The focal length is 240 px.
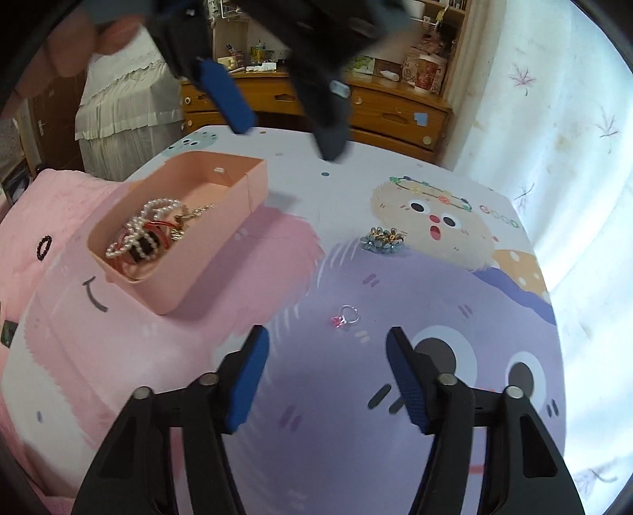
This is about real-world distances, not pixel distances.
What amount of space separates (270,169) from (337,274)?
198mm

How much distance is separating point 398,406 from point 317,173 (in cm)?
29.0

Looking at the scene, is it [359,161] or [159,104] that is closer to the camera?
[359,161]

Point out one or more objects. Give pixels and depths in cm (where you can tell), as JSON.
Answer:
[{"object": "white-draped bed", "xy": [123, 111]}, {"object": "blue-flower brooch", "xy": [382, 240], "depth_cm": 22.3}, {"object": "pink tray", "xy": [206, 254], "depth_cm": 19.5}, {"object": "pearl string", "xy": [150, 218]}, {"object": "curtained window", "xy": [574, 139]}, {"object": "cartoon-printed table", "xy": [277, 190], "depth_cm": 28.1}]

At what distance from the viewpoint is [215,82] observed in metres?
0.097

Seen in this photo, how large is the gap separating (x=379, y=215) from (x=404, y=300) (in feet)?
0.367

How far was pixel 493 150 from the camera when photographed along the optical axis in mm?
381

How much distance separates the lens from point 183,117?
96.8cm

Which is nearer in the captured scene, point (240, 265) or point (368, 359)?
point (368, 359)

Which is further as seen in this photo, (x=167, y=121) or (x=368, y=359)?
(x=167, y=121)

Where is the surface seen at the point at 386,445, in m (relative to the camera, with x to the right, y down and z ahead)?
(0.040, 0.114, 0.128)

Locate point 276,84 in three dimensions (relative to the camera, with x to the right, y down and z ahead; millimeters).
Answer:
(-195, -724, 721)

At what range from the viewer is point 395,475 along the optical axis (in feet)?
0.372

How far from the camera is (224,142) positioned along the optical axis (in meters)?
0.370

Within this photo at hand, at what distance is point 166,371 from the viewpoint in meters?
0.140

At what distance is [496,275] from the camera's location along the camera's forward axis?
0.761ft

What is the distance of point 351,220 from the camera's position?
0.843ft

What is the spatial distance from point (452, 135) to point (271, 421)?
80.2 cm
